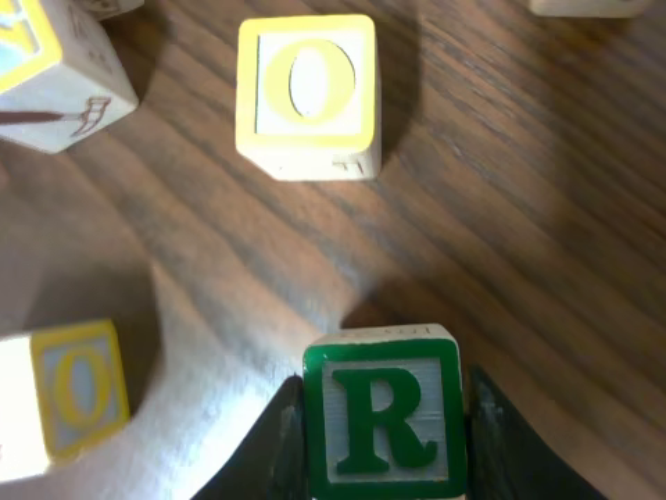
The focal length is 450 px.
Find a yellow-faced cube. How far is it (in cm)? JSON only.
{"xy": [31, 400], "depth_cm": 9.5}
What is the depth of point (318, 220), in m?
0.12
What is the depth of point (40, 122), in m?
0.11
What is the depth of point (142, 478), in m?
0.12
